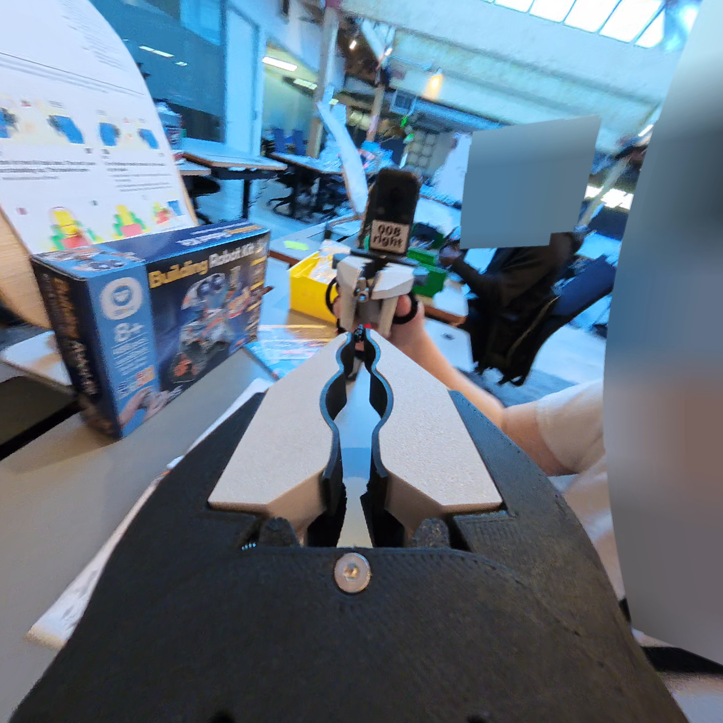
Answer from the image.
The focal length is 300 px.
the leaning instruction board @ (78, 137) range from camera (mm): 358
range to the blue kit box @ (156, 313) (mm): 356
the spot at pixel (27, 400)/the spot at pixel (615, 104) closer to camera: spot at pixel (27, 400)
